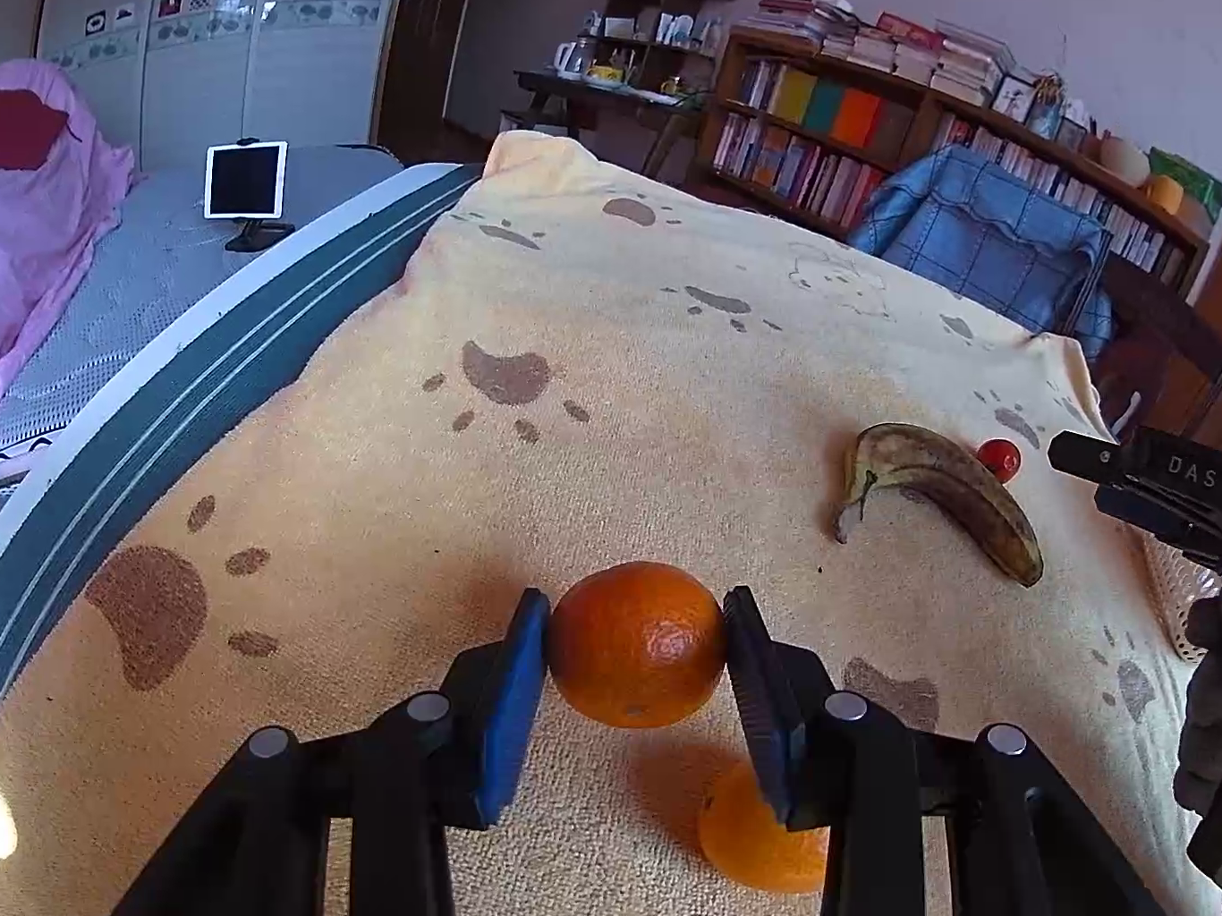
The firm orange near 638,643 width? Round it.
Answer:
The firm orange near 638,643 is roughly 4 cm across.
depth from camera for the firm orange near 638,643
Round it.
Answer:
The firm orange near 638,643 appears at a camera distance of 10 cm.
